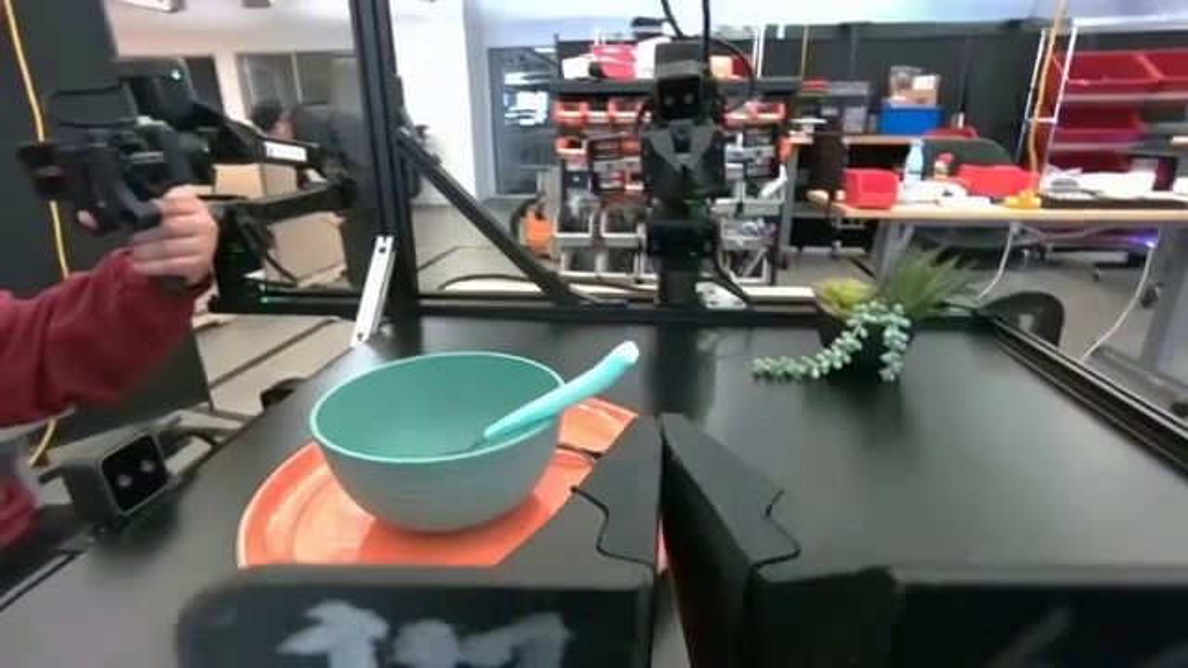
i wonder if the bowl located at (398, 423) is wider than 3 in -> yes
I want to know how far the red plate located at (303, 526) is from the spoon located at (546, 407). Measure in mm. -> Somewhere around 172 mm.
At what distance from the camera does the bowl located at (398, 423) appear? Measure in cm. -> Somewhere near 41.1 cm.
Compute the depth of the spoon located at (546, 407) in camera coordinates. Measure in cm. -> Roughly 33.1 cm.
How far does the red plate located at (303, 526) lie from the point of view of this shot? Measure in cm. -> About 36.0 cm.
